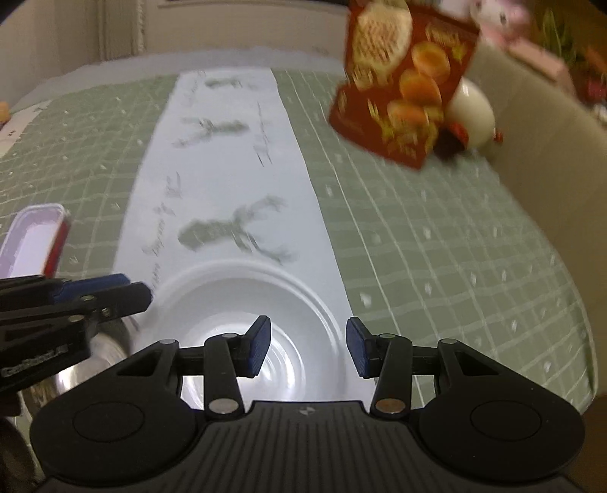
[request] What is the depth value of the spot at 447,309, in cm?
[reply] 35.4
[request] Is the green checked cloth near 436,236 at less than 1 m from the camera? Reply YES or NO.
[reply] YES
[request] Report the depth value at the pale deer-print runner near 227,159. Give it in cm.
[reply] 47.2
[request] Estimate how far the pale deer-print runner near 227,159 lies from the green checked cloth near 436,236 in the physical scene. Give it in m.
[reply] 0.386
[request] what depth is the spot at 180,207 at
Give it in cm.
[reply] 38.8
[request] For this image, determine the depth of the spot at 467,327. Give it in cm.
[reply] 34.1
